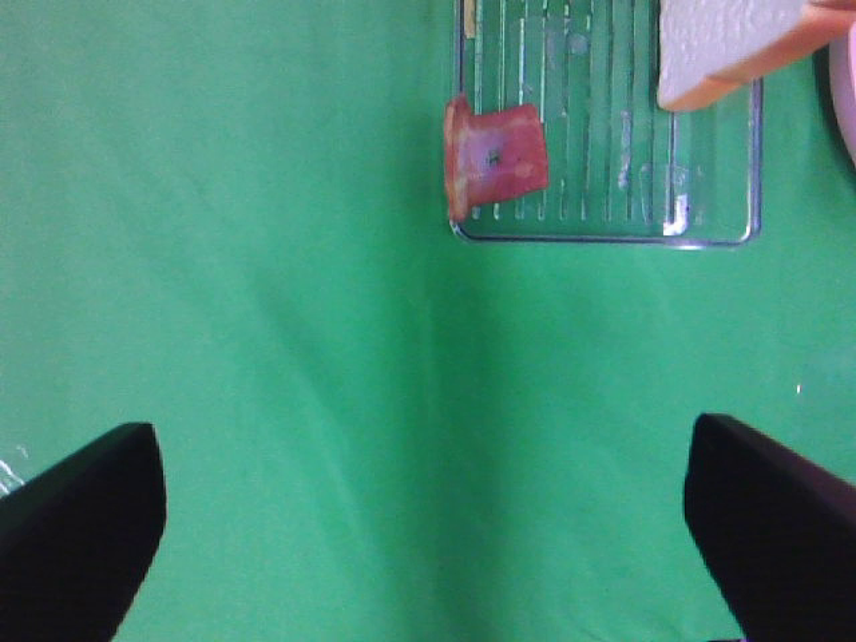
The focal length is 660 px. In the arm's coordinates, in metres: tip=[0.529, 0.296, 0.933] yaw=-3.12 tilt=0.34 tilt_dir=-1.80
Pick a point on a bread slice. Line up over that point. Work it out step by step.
Bread slice: pixel (720, 46)
Going straight down, the gripper lands at: (379, 342)
Gap right in the image ~ 0.138 m
Gap up in the image ~ 0.132 m
Image right, in the arm's axes = (cos(yaw), sin(yaw)) = (cos(-3.12), sin(-3.12)) = (-1.000, -0.022)
Image up, in the arm's axes = (-sin(yaw), cos(yaw)) = (0.022, -1.000)
Move = gap right * image right + gap up * image up = 0.138 * (-1.000, -0.022) + 0.132 * (0.022, -1.000) = (-0.135, -0.135) m
New position = tip + move = (0.529, 0.296) + (-0.135, -0.135) = (0.394, 0.161) m
Distance to move = sqrt((-0.135)**2 + (-0.135)**2) = 0.191 m
Lined up already (within 0.02 m)? 0.191 >= 0.02, so no
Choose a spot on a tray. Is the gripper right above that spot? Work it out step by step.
Tray: pixel (639, 173)
Going straight down, the gripper lands at: (379, 342)
Gap right in the image ~ 0.129 m
Gap up in the image ~ 0.086 m
Image right, in the arm's axes = (cos(yaw), sin(yaw)) = (cos(-3.12), sin(-3.12)) = (-1.000, -0.022)
Image up, in the arm's axes = (-sin(yaw), cos(yaw)) = (0.022, -1.000)
Move = gap right * image right + gap up * image up = 0.129 * (-1.000, -0.022) + 0.086 * (0.022, -1.000) = (-0.127, -0.089) m
New position = tip + move = (0.529, 0.296) + (-0.127, -0.089) = (0.402, 0.207) m
Distance to move = sqrt((-0.127)**2 + (-0.089)**2) = 0.155 m
Lined up (within 0.02 m)? 0.155 >= 0.02, so no
